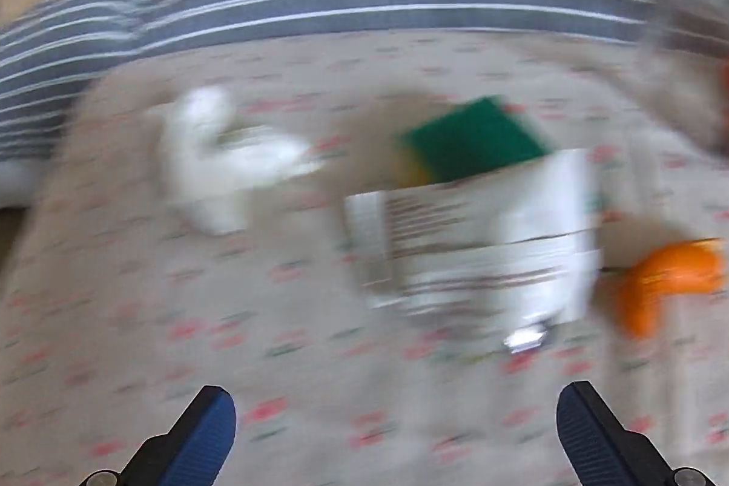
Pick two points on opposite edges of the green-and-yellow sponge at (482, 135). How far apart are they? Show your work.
Real size ≈ 5.9 cm
Edge pixels: (408, 156), (523, 124)
Apparent size = √((523 − 408)² + (156 − 124)²) = 119 px
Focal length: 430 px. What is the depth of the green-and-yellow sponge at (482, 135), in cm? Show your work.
Distance from the camera = focal length × real size / apparent size = 430 × 5.9 / 119 = 21.3 cm
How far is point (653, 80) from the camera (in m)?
0.245
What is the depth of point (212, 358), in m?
0.176
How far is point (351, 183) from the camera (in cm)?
21.7
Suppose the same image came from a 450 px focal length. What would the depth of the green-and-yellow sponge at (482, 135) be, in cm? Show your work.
Distance from the camera = focal length × real size / apparent size = 450 × 5.9 / 119 = 22.3 cm
